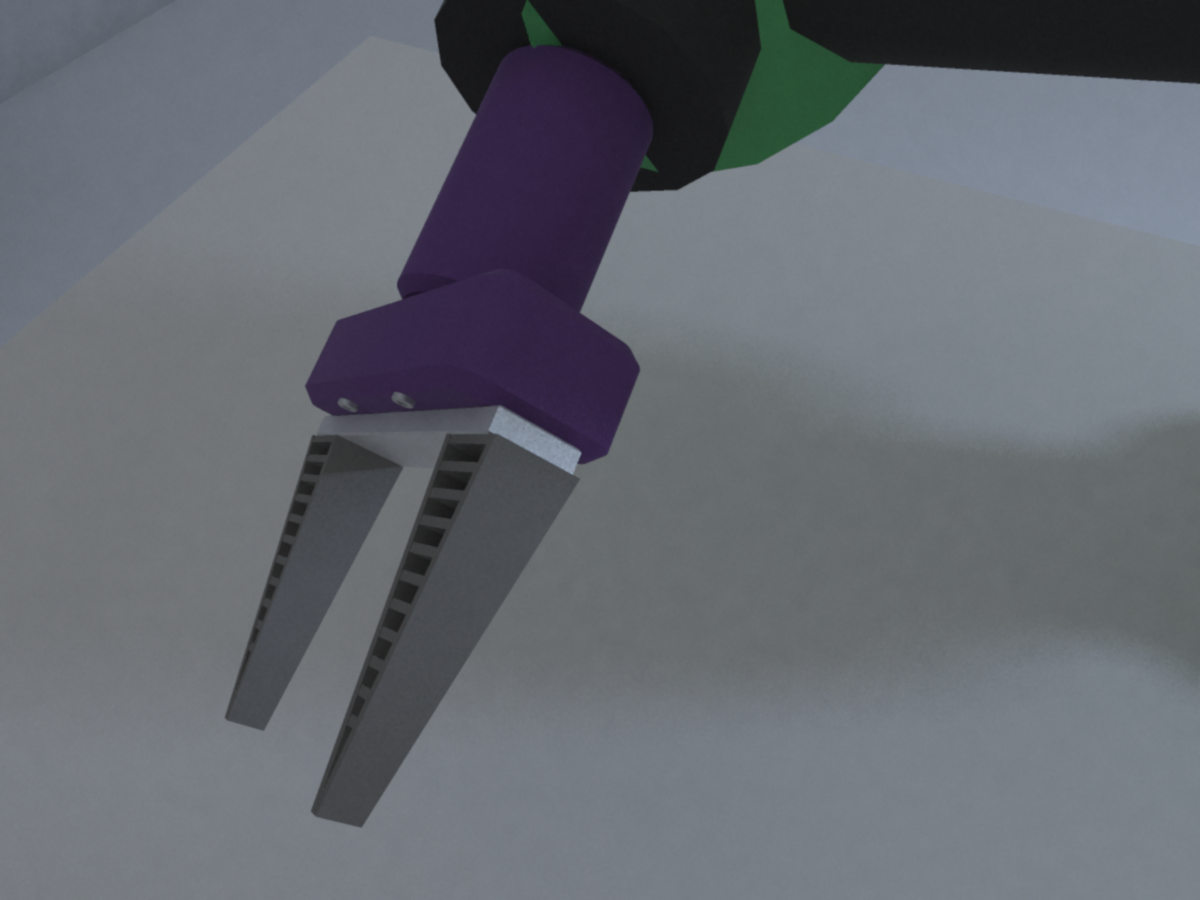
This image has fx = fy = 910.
Input: How far off is point x=364, y=479 from whoever took this picture?
Output: That's 23.9 cm.
Input: How far off is point x=171, y=556 from whoever took this picture?
Output: Roughly 37.5 cm from the viewpoint.
Input: Guess how far point x=292, y=695 is from the lens.
Output: About 33.8 cm.
Input: i need the depth for point x=977, y=667
Output: It's about 33.9 cm away.
